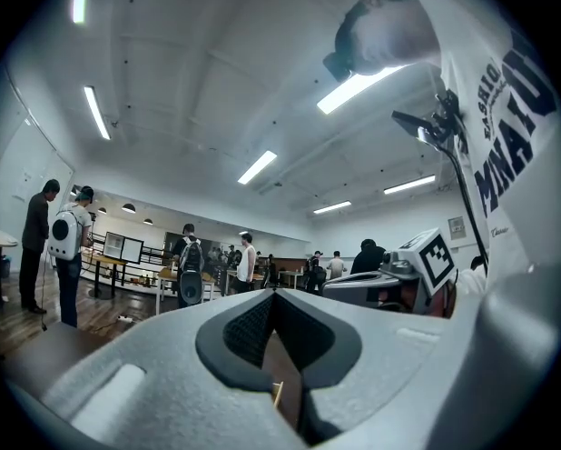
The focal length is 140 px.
depth of point (x=296, y=263)
Reply in plain English.
Close to 6.2 meters.
I'd like the distance from the camera to point (x=182, y=118). Reply in plain English.
It's about 2.1 meters away.
Which one is farther, camera-wise: point (x=355, y=156) or point (x=361, y=185)? Reply in plain English.
Point (x=361, y=185) is deeper.
